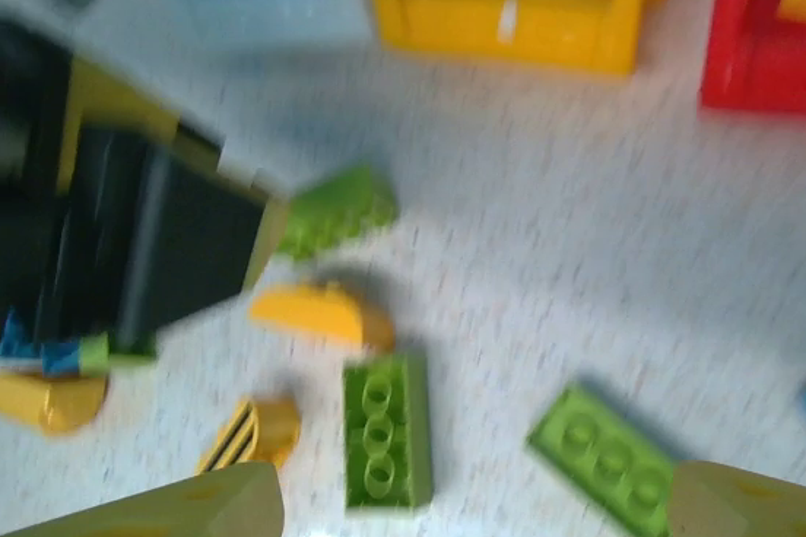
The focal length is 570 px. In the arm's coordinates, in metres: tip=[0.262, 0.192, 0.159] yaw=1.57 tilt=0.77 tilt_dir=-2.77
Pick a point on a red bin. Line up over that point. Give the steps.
Red bin: pixel (784, 75)
Going straight down, the gripper lands at: (594, 449)
Gap right in the picture ≈ 0.078 m
Gap up in the picture ≈ 0.127 m
Picture right, in the arm's axes = (cos(yaw), sin(yaw)) = (cos(1.57), sin(1.57)) = (0.001, 1.000)
Picture up, in the arm's axes = (-sin(yaw), cos(yaw)) = (-1.000, 0.001)
Move = gap right · picture right + gap up · picture up = 0.078 · (0.001, 1.000) + 0.127 · (-1.000, 0.001) = (-0.127, 0.078) m
Target = tip + move = (0.262, 0.192) + (-0.127, 0.078) = (0.135, 0.270) m
Length of the move = √((-0.127)² + 0.078²) = 0.149 m
Lined up before the move (within 0.02 m)? 0.149 ≥ 0.02, so no
